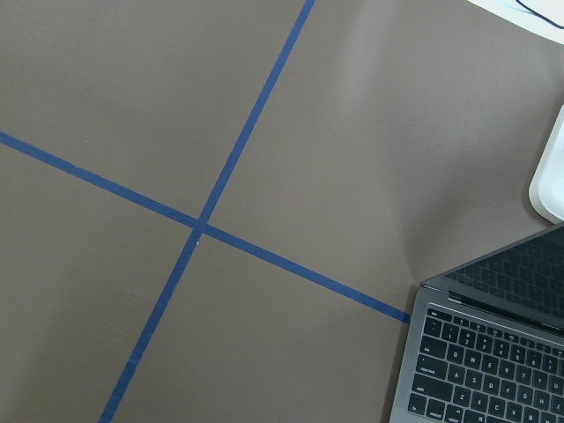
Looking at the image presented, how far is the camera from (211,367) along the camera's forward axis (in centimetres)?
38.3

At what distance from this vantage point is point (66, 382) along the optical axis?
36.2 centimetres

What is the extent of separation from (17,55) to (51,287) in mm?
242

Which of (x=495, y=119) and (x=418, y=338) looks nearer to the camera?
(x=418, y=338)

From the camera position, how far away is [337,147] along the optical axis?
0.448 meters

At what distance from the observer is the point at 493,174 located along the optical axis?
0.468 m

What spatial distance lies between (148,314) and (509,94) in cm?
48.0

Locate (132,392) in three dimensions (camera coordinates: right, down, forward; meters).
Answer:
(-0.135, 0.162, 0.368)

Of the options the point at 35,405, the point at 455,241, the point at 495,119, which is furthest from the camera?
the point at 495,119

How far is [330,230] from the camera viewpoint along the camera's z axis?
16.81 inches

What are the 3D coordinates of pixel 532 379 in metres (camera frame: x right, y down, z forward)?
(0.258, 0.171, 0.418)

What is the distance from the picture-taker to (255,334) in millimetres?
394

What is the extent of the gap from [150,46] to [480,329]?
0.459 meters

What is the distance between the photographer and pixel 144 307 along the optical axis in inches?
15.16

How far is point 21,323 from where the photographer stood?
0.367m

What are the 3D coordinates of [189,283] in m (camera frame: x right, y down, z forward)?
(-0.090, 0.068, 0.396)

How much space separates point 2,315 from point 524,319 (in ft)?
1.678

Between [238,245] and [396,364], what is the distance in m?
0.197

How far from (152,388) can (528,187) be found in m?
0.456

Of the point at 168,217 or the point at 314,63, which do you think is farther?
the point at 314,63

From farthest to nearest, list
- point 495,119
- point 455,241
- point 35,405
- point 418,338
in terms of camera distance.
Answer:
1. point 495,119
2. point 455,241
3. point 418,338
4. point 35,405

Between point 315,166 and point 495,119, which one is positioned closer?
point 315,166

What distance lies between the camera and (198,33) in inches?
17.81
